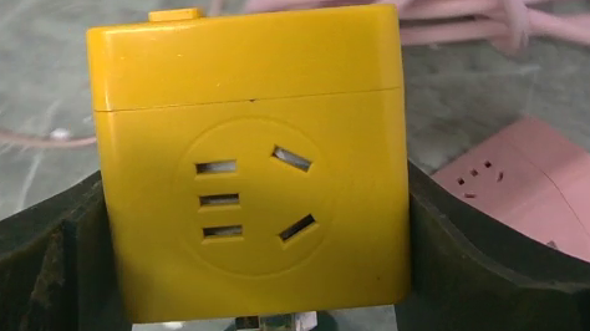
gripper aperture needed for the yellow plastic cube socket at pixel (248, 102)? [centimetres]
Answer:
Approximately 5.7 cm.
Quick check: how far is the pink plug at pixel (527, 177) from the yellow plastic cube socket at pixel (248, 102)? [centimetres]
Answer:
Approximately 13.3 cm.
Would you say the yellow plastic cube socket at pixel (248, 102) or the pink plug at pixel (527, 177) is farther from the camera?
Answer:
The pink plug.
